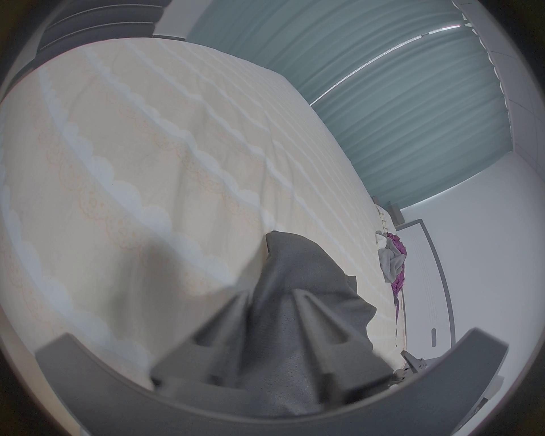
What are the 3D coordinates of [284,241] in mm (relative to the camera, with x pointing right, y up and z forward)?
(11, -21, 132)

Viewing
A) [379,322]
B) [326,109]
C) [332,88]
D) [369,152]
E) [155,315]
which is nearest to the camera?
[155,315]

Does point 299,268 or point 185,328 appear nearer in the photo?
point 185,328

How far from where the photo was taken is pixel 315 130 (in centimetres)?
60.5

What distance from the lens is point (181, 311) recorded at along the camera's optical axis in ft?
0.24

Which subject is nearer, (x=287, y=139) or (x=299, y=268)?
(x=299, y=268)

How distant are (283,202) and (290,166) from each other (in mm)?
89

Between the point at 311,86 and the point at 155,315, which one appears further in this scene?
the point at 311,86

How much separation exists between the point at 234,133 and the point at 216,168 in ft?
0.24

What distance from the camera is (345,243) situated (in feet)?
1.01

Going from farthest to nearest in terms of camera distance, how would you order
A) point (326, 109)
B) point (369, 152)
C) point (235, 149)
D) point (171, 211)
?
point (369, 152) → point (326, 109) → point (235, 149) → point (171, 211)

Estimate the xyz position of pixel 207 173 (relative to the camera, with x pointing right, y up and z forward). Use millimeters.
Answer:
(-58, 40, 123)

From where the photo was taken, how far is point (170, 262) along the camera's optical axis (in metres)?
0.08

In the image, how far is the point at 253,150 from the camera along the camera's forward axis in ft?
0.62

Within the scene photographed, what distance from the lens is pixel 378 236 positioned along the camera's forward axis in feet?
2.11

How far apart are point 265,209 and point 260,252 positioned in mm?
49

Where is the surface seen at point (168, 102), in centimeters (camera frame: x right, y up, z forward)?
(-11.3, 12.7, 11.4)

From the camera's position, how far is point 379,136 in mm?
1151

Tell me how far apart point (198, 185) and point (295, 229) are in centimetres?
12.9

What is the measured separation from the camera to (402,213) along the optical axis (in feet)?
5.00

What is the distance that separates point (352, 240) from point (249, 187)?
322 millimetres

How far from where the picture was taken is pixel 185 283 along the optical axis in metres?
0.08

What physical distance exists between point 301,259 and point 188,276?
3.67 inches
